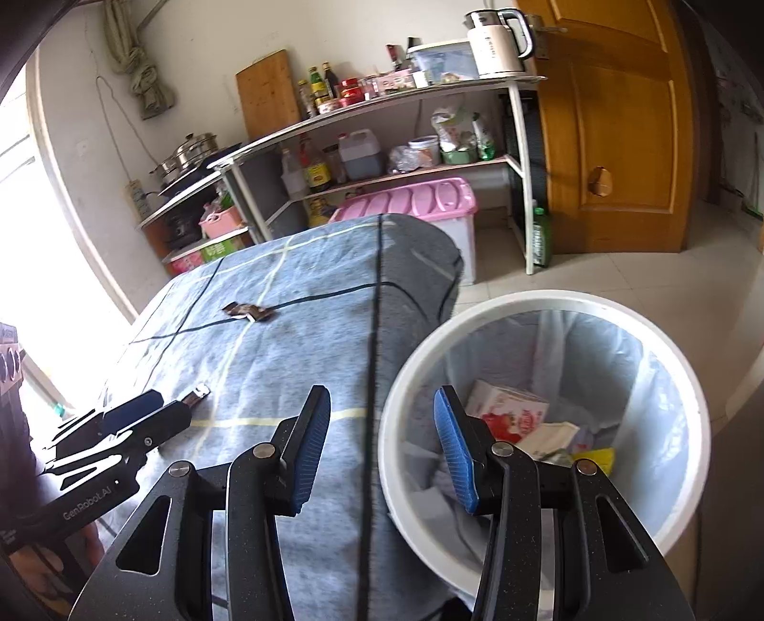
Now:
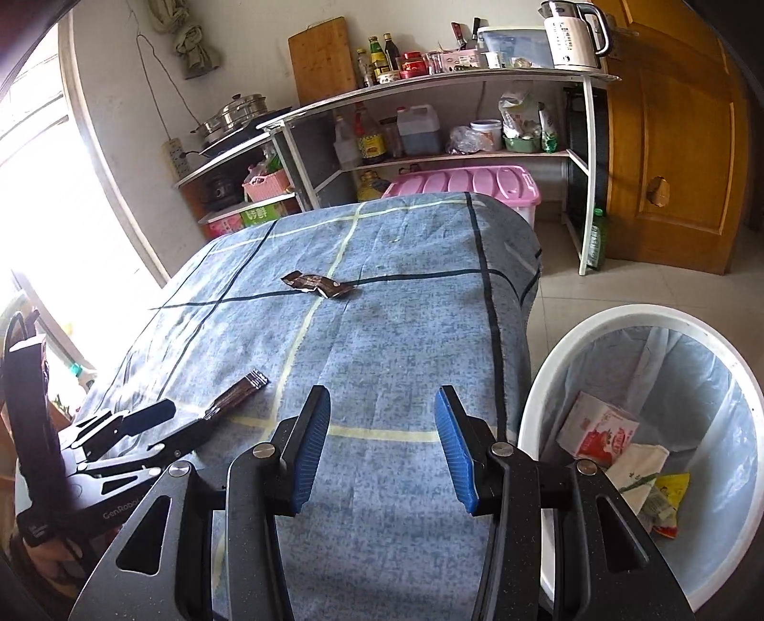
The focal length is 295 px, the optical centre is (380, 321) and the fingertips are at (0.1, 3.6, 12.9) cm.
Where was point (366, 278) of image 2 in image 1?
[284, 302]
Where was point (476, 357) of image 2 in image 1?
[355, 355]
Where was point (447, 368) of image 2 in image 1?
[332, 366]
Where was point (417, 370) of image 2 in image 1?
[310, 370]
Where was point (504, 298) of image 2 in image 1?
[392, 305]
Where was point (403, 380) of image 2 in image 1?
[300, 379]
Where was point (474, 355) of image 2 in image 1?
[353, 354]
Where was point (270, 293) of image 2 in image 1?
[214, 322]
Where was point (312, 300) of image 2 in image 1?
[244, 324]
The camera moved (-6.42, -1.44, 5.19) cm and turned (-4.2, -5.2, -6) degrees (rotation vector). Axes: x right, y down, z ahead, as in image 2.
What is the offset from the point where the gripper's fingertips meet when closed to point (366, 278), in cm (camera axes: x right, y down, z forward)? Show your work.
In image 1: (284, 302)
Lens distortion: too large to triangulate
Depth ≈ 29.2 cm
Right of the camera = (x - centre x) * depth / focal length = (366 - 380) * 29.2 / 295 = -1.4 cm
Down from the camera = (y - centre y) * depth / focal length = (278 - 321) * 29.2 / 295 = -4.3 cm
From the fingertips = (right, down, depth) - fingertips = (-1.4, -4.3, 29.2) - (0.1, 3.6, 12.9) = (-1.5, -7.9, 16.3) cm
Between the fingers? no
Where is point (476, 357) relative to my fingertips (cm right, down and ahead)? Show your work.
In image 1: (355, 355)
Lens distortion: small
With the camera's turn undone = (355, 355) rotated by (4.2, 5.2, 6) degrees = (380, 332)
Shift in x = 380 - 476 = -96 px
Pixels from centre = 380 - 380 = 0 px
Depth = (focal length * move right - pixels from centre * move ahead) / shift = (295 * (-6.42) - 0 * 5.19) / (-96) = (-1893.9 - 0) / (-96) = -1893.9 / (-96) = 19.7 cm
Right of the camera ≈ 6.7 cm
Down from the camera ≈ 2.5 cm
From the fingertips = (right, down, depth) - fingertips = (6.7, 2.5, 19.7) - (0.1, 3.6, 12.9) = (6.6, -1.1, 6.8) cm
Between the fingers? no
